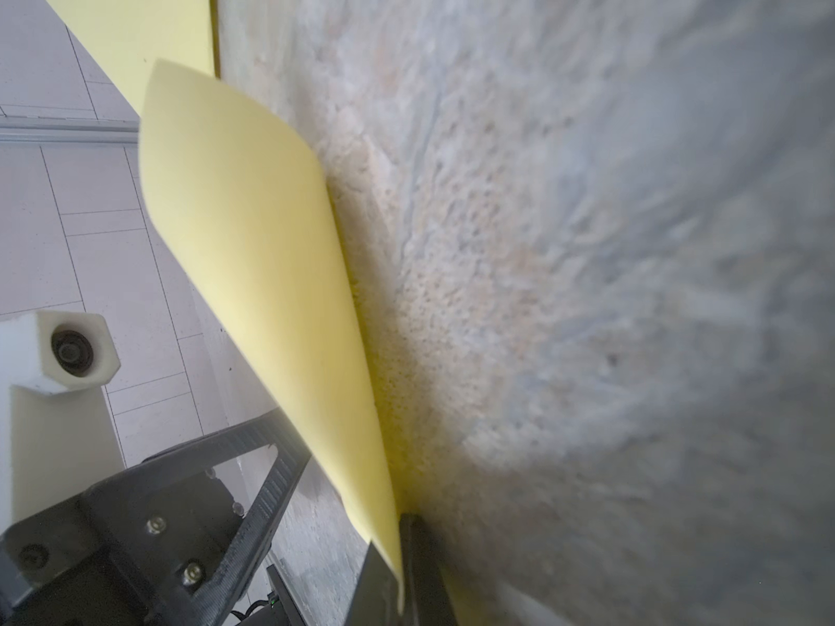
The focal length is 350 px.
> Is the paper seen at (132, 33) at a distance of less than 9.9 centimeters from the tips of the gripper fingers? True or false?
false
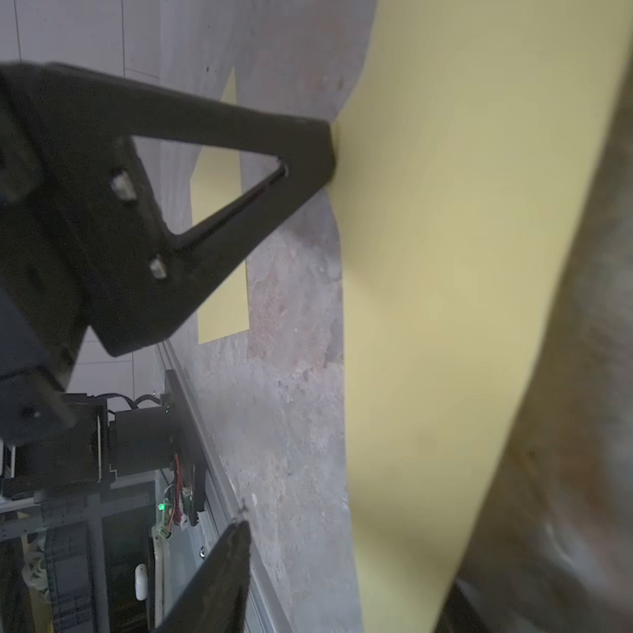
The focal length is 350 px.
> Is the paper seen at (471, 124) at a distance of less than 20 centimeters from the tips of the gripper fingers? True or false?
true
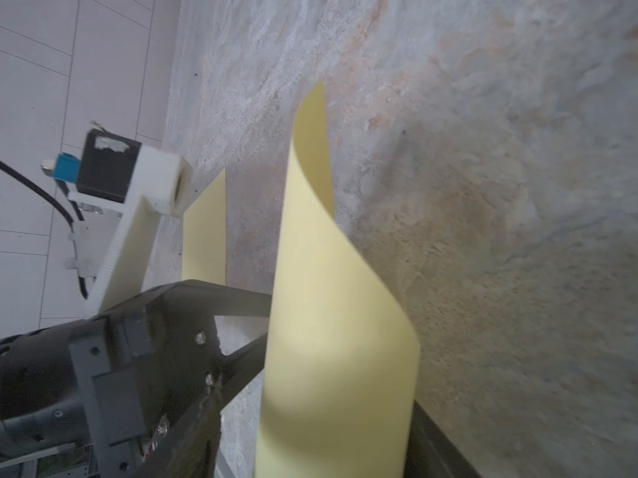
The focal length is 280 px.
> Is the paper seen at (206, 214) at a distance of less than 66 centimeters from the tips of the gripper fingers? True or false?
true
